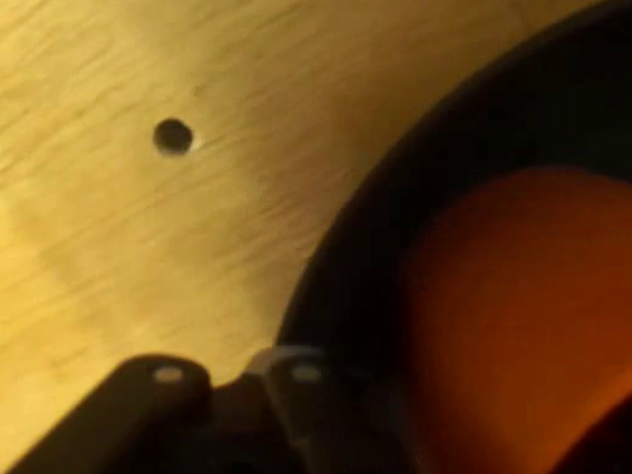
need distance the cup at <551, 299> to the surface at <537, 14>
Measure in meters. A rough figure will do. 0.09 m
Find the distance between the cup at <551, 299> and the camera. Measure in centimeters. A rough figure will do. 13 cm
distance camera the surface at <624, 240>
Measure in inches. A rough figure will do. 5 in
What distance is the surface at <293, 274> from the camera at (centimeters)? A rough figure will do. 23 cm
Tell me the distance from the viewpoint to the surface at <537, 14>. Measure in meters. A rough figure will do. 0.20 m
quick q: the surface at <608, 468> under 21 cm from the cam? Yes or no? yes
